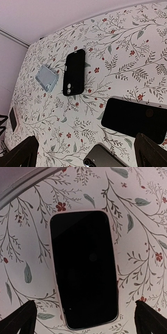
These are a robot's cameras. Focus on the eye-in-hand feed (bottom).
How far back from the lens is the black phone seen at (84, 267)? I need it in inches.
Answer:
5.2
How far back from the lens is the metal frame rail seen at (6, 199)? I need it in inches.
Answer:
5.2
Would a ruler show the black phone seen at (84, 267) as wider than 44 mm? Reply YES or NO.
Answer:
YES
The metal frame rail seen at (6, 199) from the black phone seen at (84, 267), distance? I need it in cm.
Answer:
14.2
